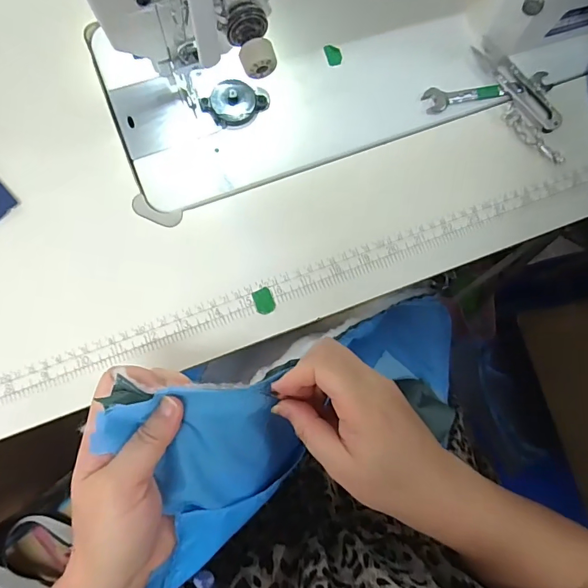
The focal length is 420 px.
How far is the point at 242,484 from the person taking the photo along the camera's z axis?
269 millimetres

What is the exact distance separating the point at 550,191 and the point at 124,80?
0.380 m

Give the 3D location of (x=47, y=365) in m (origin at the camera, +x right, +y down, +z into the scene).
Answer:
(-0.183, 0.053, 0.312)

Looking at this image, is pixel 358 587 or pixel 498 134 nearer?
pixel 358 587

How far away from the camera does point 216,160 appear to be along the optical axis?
1.153 ft

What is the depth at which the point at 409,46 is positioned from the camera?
14.98 inches

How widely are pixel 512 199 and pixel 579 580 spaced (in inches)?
11.31

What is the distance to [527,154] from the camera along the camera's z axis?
0.373 m

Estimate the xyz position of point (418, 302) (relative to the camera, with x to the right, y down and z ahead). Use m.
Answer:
(0.127, 0.008, 0.428)

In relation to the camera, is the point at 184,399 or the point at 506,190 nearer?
the point at 184,399

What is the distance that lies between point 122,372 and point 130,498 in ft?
0.220

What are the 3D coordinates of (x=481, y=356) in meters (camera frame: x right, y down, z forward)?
(0.356, 0.118, 0.801)

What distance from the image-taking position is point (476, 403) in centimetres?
75.9

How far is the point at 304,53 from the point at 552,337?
0.483m

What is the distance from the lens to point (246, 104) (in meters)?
0.352

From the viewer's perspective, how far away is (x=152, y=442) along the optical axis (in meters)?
0.231

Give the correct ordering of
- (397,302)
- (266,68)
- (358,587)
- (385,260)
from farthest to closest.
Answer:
(397,302) > (385,260) > (358,587) > (266,68)

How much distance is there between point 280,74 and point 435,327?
0.992 feet

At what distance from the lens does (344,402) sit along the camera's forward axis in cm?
23.6

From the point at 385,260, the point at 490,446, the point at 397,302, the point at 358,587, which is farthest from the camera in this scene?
the point at 490,446

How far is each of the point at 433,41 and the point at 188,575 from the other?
46.5cm

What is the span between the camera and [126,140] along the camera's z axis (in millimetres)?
346
